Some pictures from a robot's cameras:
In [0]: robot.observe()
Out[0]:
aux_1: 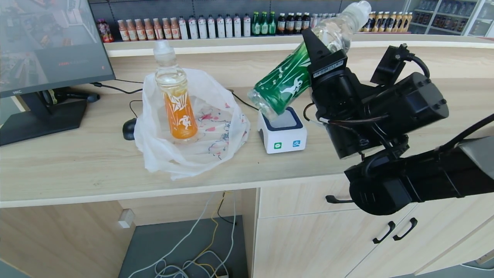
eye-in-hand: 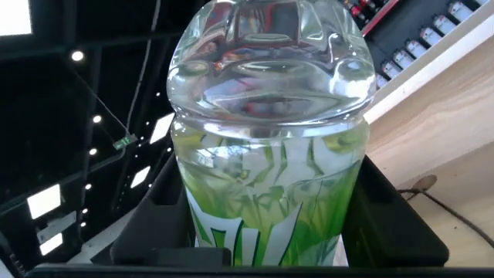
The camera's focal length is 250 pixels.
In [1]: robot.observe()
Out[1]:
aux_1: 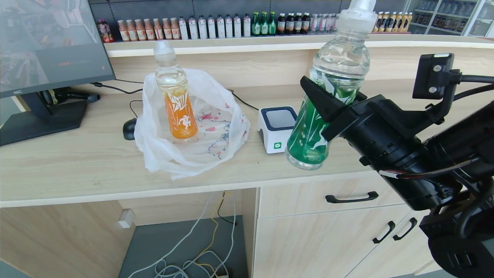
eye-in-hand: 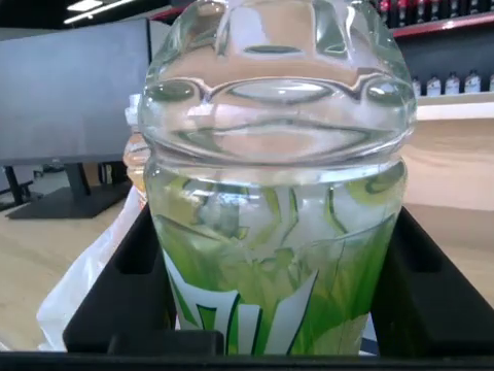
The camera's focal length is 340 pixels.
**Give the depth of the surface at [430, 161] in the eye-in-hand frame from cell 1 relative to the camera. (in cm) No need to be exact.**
54 cm

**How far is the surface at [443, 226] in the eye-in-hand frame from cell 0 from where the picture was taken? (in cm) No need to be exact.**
37 cm

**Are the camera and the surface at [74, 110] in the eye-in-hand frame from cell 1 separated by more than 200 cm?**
no

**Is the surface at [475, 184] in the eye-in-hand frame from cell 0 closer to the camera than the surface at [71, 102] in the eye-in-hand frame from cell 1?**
yes

